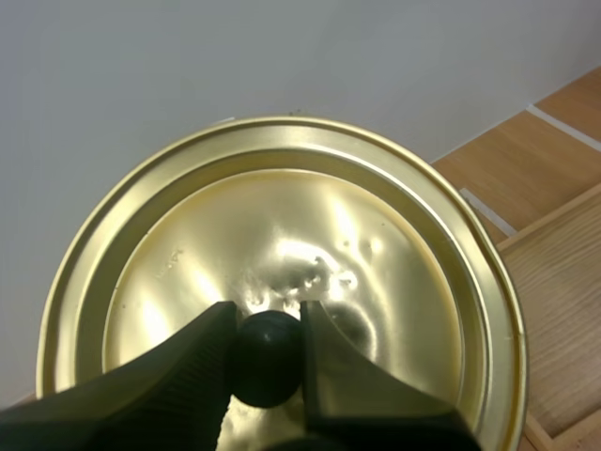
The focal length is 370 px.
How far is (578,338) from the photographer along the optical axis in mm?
322

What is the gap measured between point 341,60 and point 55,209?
10.65 inches

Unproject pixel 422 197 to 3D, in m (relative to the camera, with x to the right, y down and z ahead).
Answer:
(0.043, -0.010, 0.137)

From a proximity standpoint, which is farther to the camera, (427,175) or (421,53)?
(421,53)

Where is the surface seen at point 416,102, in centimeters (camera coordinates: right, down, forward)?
(12.0, -13.4, 40.1)

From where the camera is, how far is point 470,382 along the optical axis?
0.425 feet

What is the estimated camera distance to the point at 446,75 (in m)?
0.393

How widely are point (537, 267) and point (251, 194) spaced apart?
1.118 ft

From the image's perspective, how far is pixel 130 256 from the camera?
0.485ft

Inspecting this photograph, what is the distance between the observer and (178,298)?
0.144 metres

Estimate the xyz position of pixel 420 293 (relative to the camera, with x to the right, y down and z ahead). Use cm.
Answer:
(4.4, 2.7, 14.1)

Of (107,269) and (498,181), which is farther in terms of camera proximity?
(498,181)

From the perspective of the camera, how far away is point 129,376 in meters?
0.071

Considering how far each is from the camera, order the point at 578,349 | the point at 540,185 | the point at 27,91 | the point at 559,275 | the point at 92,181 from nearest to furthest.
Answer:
the point at 27,91 < the point at 92,181 < the point at 578,349 < the point at 559,275 < the point at 540,185

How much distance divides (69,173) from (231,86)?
0.142 metres

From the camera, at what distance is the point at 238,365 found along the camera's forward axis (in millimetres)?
112

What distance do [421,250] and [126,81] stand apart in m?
0.232

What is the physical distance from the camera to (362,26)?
1.010ft

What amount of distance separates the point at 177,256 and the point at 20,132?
0.615 ft

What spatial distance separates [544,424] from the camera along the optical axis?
0.294 m

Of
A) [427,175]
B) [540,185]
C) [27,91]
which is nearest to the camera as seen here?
[427,175]

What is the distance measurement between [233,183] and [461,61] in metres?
0.346

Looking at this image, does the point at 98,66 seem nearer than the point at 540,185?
Yes
